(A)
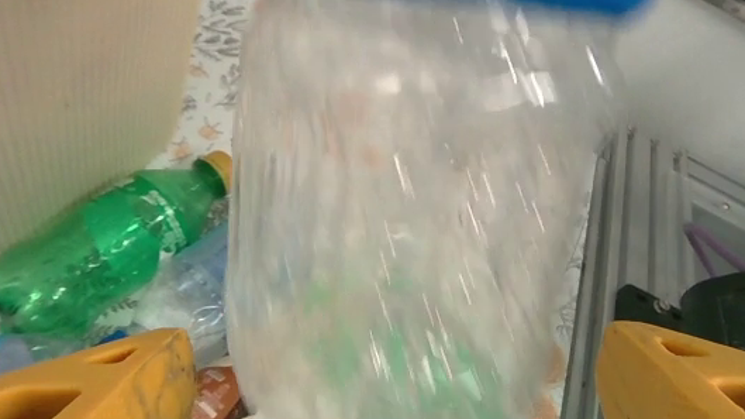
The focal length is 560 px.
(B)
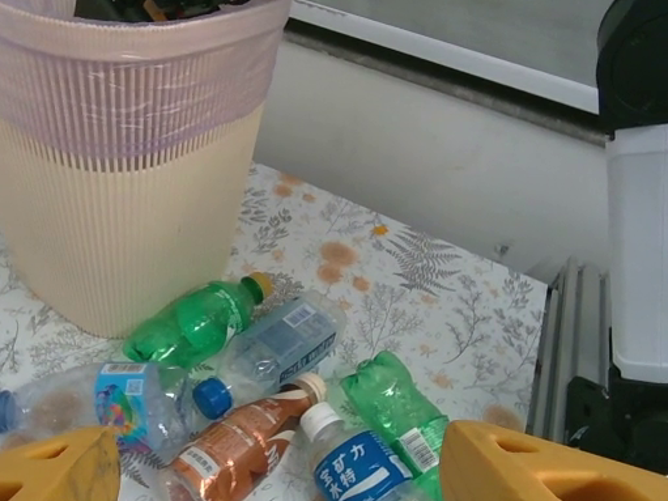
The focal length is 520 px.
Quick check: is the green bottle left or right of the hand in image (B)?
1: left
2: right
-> 1
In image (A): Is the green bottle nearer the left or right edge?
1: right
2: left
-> 2
